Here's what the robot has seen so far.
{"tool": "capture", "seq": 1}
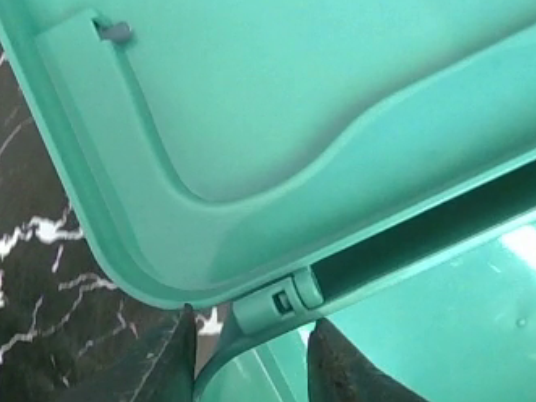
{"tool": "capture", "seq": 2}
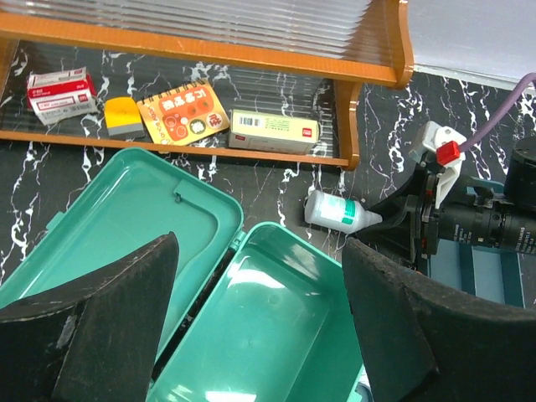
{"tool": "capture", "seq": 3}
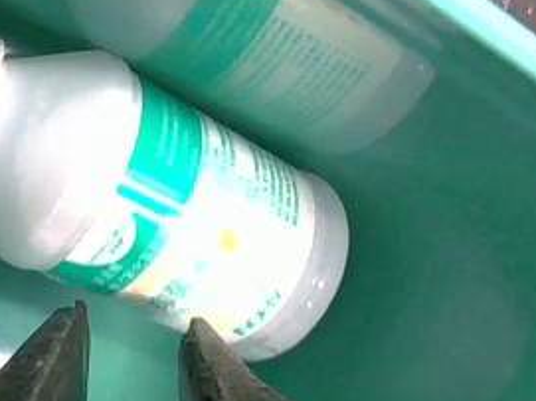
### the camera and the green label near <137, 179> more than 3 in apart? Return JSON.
{"answer": true}

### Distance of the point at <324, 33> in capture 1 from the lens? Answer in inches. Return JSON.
{"answer_in": 7.1}

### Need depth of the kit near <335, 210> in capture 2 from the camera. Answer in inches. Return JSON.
{"answer_in": 16.7}

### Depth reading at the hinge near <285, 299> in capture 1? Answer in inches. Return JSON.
{"answer_in": 5.8}

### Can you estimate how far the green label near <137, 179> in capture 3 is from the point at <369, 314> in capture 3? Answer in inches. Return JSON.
{"answer_in": 2.1}

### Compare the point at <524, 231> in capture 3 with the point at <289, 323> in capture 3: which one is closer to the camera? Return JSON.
{"answer": "point at <524, 231> in capture 3"}

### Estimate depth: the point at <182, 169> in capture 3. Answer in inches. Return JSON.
{"answer_in": 5.6}

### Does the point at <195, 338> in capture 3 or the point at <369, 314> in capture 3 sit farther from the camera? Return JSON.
{"answer": "point at <369, 314> in capture 3"}

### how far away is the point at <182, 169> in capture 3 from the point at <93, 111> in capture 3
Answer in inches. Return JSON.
{"answer_in": 0.8}

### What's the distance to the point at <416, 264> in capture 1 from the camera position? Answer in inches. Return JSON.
{"answer_in": 5.7}

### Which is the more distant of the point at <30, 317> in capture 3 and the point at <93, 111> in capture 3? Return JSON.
{"answer": "point at <30, 317> in capture 3"}

